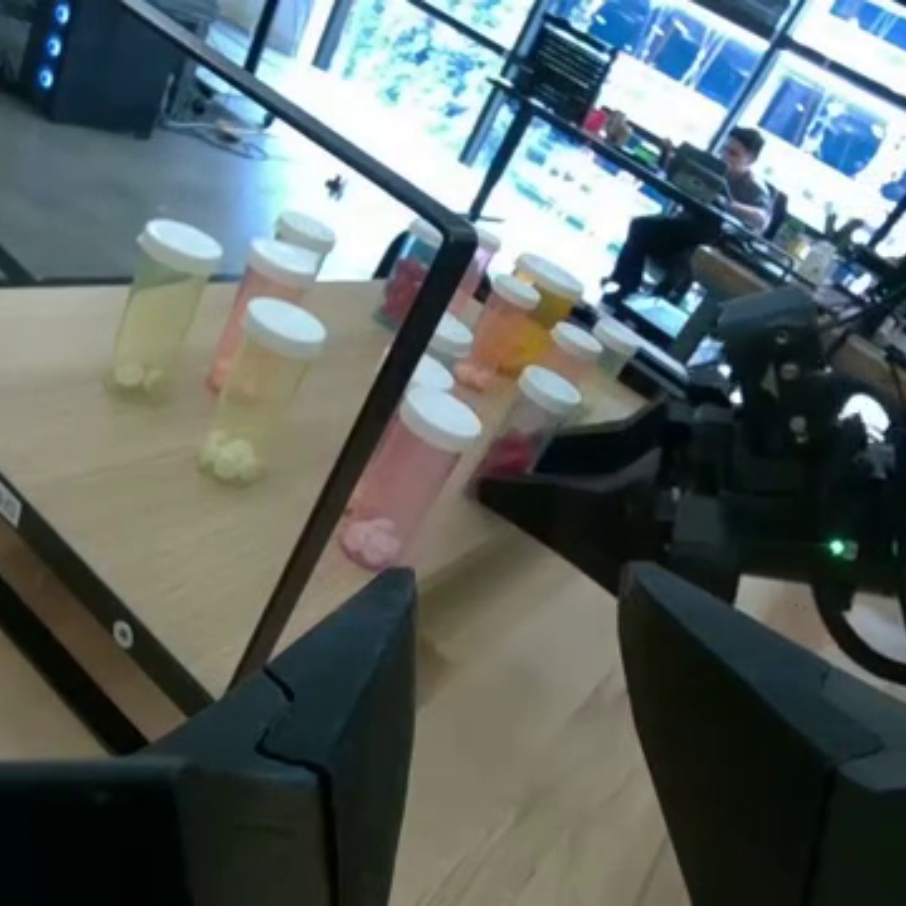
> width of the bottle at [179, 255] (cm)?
2.3 cm
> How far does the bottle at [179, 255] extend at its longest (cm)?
6.7 cm
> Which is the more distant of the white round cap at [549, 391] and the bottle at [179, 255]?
the white round cap
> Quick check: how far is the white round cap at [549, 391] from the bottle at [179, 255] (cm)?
15.2 cm
